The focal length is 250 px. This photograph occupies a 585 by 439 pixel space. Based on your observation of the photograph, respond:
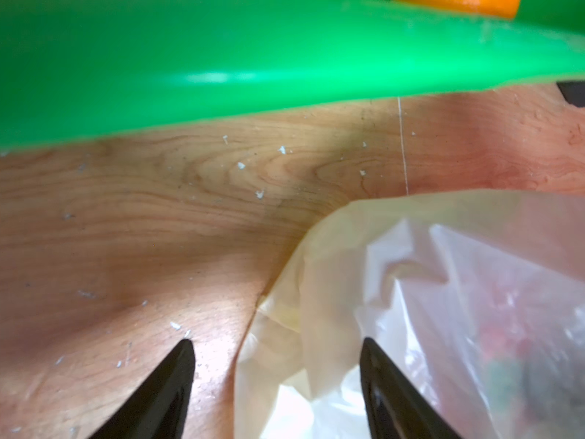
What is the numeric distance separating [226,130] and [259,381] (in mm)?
122

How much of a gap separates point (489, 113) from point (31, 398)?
1.259ft

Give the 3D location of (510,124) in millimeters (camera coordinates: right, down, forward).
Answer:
(240, -98, 286)

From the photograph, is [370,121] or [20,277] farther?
[370,121]

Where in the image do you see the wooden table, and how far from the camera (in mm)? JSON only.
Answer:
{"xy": [109, 247], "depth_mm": 101}

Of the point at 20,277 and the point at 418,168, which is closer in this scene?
the point at 20,277

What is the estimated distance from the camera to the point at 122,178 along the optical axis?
0.10 metres

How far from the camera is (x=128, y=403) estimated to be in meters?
0.06

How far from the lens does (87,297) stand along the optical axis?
3.87 inches

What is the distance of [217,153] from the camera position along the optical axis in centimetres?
12.3

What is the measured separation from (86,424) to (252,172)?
12.8 centimetres

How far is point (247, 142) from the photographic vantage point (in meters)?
0.13

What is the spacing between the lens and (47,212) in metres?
0.09

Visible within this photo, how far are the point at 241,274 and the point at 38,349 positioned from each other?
86 mm

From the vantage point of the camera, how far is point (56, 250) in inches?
3.62

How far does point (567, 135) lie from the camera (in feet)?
1.24

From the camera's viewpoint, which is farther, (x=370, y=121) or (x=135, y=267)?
(x=370, y=121)

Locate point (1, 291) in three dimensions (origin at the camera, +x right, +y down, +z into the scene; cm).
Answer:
(-10.8, 2.5, 8.5)
